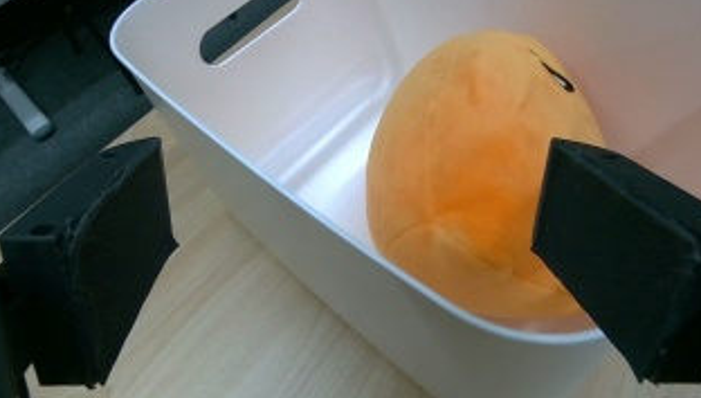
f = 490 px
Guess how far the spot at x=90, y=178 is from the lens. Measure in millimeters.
around 80 mm

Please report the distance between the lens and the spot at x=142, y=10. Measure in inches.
around 10 in

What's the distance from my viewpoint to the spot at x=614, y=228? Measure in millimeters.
around 84 mm

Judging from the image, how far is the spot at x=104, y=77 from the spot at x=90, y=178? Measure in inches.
around 72 in

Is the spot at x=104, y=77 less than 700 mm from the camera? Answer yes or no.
no

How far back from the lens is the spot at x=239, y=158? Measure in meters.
around 0.17 m

